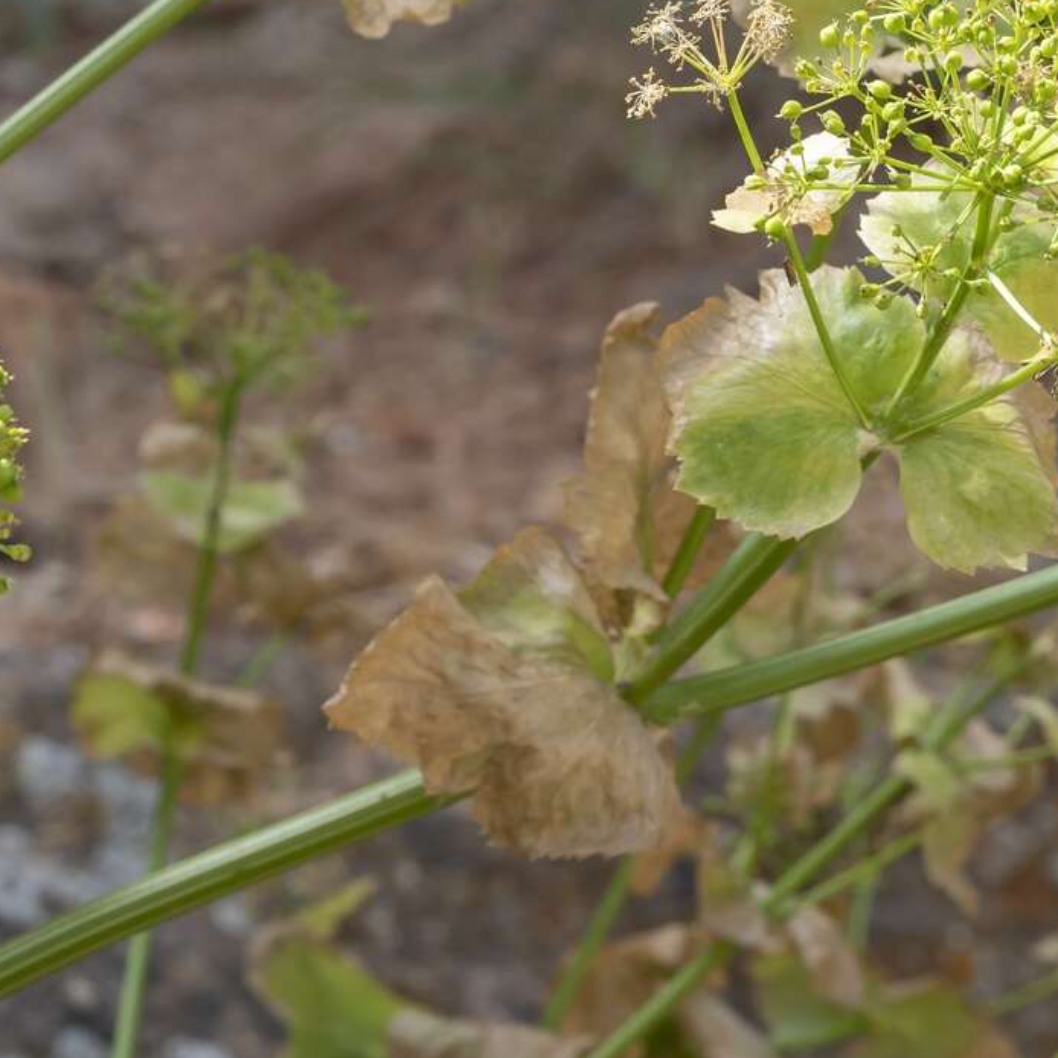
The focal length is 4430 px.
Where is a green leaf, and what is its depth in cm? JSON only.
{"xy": [817, 433], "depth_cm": 87.5}
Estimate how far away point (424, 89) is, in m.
2.098
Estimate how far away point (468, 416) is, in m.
1.854
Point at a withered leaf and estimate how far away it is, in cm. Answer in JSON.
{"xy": [511, 711], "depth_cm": 89.7}
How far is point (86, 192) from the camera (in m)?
2.032
